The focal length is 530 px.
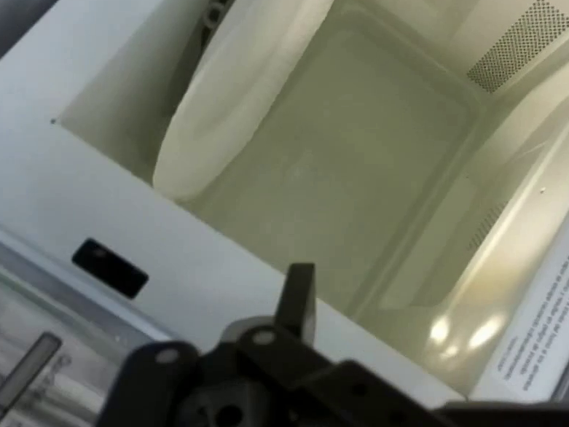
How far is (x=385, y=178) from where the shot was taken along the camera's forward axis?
1.722ft

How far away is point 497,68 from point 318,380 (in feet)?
1.537

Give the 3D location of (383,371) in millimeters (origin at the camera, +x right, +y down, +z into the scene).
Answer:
(38, 61, 201)

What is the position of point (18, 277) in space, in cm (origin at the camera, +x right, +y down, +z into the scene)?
(-7.6, 1.9, 16.6)

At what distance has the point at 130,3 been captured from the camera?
0.735 feet

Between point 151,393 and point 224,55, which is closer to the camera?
point 151,393

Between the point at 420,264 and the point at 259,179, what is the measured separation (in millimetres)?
172

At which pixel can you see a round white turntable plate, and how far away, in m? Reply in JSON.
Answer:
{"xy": [254, 70], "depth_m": 0.326}

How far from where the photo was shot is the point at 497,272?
0.253 meters

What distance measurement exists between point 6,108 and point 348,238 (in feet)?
1.155

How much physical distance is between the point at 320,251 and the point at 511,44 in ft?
0.835

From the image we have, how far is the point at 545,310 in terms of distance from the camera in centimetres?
21.3

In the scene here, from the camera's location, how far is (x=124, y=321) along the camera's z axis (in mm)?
182

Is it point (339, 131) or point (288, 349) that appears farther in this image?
point (339, 131)

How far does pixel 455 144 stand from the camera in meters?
0.530

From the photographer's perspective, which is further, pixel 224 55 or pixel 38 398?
pixel 224 55

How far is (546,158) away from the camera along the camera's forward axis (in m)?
0.289

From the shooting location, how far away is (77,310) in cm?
16.8
